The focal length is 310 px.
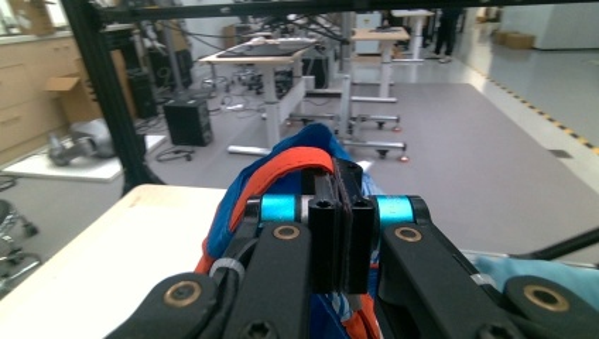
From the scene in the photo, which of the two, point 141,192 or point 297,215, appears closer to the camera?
point 297,215

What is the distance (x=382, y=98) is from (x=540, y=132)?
1374mm

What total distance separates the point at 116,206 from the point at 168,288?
737 millimetres

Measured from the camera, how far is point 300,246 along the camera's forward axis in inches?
2.66

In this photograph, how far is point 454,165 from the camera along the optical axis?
2014mm

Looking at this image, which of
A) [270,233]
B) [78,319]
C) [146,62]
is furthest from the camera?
[146,62]

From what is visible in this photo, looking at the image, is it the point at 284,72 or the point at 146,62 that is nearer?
the point at 284,72

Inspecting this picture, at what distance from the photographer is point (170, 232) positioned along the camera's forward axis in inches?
22.48

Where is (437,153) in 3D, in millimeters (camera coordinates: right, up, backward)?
(980, 116, -2180)

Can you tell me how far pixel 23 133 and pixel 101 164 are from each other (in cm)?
84.1

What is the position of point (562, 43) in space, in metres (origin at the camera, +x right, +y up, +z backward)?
(3.954, 1.900, -4.574)

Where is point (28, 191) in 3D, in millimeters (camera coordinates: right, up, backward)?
(-1729, -140, -1942)

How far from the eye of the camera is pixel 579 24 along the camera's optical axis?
4.428m

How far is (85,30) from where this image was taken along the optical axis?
1.137 m

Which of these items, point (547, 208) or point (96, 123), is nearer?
point (547, 208)

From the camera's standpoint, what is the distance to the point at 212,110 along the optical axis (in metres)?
3.170

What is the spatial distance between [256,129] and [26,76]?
6.054 feet

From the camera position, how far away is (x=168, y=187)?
73.8 cm

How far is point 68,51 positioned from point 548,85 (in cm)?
493.4

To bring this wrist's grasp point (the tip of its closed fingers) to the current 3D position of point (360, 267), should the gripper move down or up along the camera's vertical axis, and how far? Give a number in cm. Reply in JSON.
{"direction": "down", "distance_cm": 2.0}

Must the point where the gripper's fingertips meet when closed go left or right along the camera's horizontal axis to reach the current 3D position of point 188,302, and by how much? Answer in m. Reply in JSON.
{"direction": "left", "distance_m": 0.029}

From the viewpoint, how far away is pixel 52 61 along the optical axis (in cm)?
260.1

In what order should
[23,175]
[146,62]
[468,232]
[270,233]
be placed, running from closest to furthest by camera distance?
[270,233] < [468,232] < [23,175] < [146,62]

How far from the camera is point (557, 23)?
4.479 meters

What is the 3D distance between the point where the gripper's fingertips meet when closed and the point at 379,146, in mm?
2126

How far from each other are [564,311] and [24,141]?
3.255 metres

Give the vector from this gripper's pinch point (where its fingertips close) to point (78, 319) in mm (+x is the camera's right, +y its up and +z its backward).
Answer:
(-313, -199, -303)
